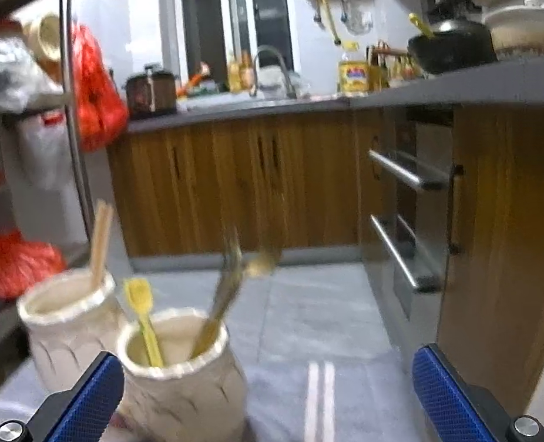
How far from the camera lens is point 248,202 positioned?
1.69m

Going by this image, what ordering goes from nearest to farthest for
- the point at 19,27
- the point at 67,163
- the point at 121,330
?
the point at 121,330, the point at 19,27, the point at 67,163

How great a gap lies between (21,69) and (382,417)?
857 mm

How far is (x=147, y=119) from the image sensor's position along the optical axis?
168.7 centimetres

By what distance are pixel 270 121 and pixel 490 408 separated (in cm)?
158.1

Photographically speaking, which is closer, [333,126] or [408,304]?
[408,304]

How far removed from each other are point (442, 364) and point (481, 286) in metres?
0.44

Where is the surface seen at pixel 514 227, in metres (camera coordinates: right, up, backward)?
(0.285, -0.002, -0.357)

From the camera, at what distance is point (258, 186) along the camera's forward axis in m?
1.67

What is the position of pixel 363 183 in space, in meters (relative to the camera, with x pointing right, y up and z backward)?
(0.395, 0.168, -1.535)

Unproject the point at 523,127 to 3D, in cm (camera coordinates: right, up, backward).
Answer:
(27.4, 10.8, -31.8)

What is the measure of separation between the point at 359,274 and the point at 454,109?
1.20 m

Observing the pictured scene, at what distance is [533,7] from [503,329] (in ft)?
2.02

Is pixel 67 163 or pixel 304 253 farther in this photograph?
pixel 304 253

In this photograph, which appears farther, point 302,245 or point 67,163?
point 302,245

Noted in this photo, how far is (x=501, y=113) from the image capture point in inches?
14.30

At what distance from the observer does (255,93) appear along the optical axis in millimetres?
1888

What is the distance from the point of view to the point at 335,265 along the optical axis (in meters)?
1.73

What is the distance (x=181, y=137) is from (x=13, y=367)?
1.21 meters

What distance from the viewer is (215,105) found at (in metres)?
2.05

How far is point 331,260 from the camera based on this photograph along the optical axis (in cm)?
174.3

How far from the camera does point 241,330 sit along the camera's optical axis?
1.29 metres

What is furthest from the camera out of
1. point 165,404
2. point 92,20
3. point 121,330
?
point 92,20
